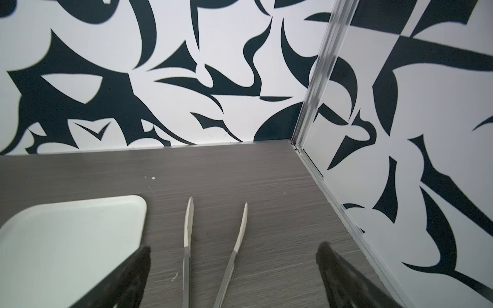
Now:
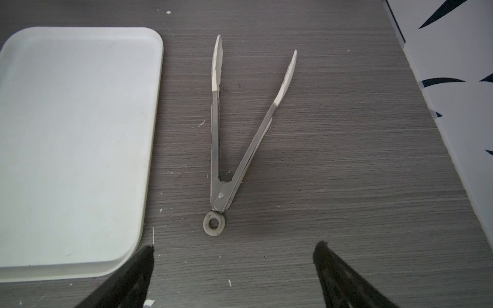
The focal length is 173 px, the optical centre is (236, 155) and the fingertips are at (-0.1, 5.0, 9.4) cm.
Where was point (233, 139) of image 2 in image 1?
[203, 290]
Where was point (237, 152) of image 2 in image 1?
[206, 304]
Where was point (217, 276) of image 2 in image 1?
out of view
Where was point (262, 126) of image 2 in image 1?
[228, 271]
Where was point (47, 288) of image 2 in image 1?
out of view
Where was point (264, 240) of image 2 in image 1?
out of view
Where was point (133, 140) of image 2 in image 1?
out of view
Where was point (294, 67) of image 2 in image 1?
[247, 214]
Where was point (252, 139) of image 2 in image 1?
[219, 286]
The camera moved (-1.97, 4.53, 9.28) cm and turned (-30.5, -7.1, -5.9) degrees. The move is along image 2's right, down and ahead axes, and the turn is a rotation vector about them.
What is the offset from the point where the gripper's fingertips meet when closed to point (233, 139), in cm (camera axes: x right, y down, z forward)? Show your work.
In image 1: (203, 290)
Lens distortion: small, but non-square pixels can throw off triangulation
Depth by eye: about 22.6 cm
Right of the camera: about -0.4 cm
Down from the camera: about -1.9 cm
Offset = (right, down, depth) - fingertips = (-0.4, -1.9, 22.6) - (-0.1, 5.0, 9.4) = (-0.3, -6.9, 13.2) cm
Between the fingers? no
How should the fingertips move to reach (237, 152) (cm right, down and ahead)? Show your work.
In image 1: (206, 304)
Lens distortion: small, but non-square pixels can throw off triangulation
Depth by eye: about 22.1 cm
Right of the camera = (x - centre x) * depth / focal length = (237 - 236) * 22.1 / 173 = 0.1 cm
Down from the camera = (y - centre y) * depth / focal length = (152 - 155) * 22.1 / 173 = -0.4 cm
Offset = (right, down, depth) - fingertips = (0.1, -0.4, 22.1) - (-0.1, 5.0, 9.4) = (0.2, -5.4, 12.7) cm
Between the fingers? no
